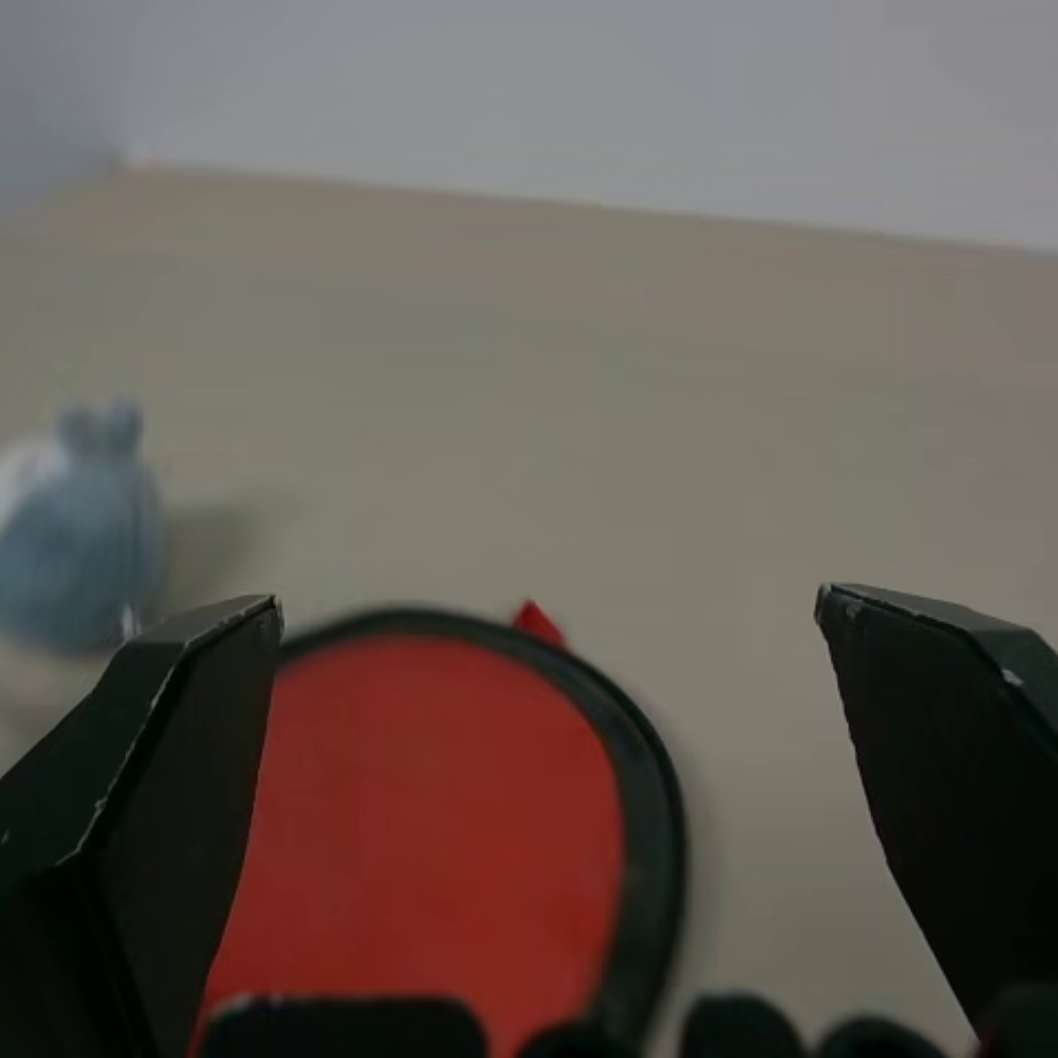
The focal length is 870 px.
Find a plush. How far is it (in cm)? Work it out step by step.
Pixel: (60, 534)
Edges: (44, 436), (72, 650)
Size in pixels = sqrt((72 - 44)^2 + (650 - 436)^2) = 216 px
Actual size ≈ 7.7 cm
Depth = focal length * actual size / size in pixels = 870 * 7.7 / 216 = 31.0 cm
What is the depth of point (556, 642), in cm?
30.4
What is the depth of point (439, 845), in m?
0.248
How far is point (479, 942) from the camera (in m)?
0.225
